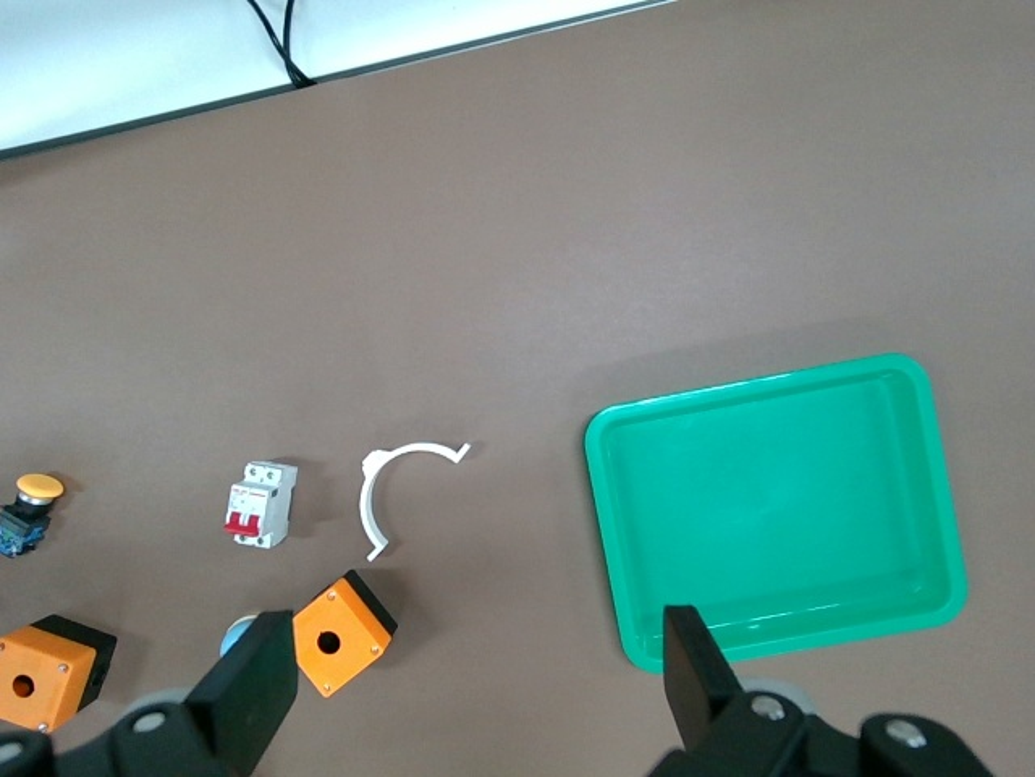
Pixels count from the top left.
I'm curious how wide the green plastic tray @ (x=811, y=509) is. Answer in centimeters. 32.9
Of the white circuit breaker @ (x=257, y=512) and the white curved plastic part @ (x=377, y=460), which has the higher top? white circuit breaker
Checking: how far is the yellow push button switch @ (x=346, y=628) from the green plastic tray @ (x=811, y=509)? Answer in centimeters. 46.5
